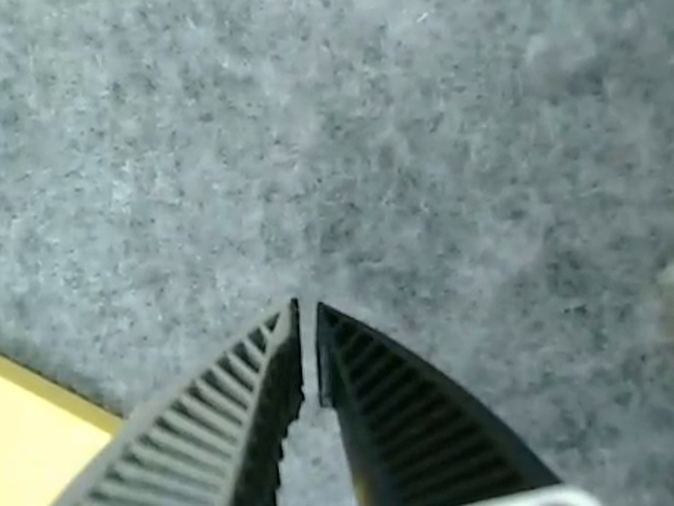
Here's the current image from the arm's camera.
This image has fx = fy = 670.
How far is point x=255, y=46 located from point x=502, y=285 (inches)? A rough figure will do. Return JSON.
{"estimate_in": 3}

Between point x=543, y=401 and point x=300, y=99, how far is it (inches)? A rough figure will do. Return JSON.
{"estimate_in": 3}

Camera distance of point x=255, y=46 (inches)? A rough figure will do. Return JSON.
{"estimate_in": 6}

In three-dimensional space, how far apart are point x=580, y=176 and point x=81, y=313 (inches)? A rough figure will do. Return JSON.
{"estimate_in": 5}

